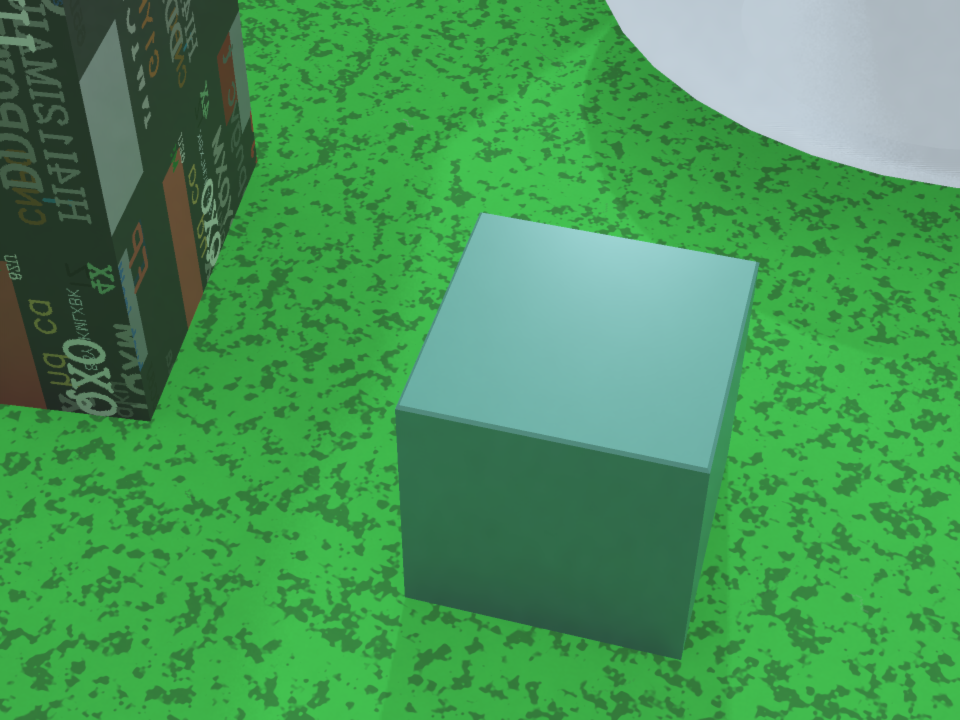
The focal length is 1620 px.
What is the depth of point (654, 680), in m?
0.29
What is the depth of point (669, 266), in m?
0.29
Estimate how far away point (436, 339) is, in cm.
27.4
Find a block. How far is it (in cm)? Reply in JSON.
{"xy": [572, 431], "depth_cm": 25.9}
